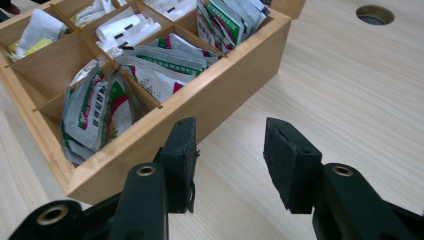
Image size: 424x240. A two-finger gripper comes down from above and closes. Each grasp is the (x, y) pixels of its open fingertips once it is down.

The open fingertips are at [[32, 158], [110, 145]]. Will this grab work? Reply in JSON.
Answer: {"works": true}

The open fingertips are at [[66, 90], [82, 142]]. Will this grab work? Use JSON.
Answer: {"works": false, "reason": "too_narrow"}

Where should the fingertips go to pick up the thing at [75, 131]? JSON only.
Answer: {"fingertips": [[46, 121], [103, 107]]}

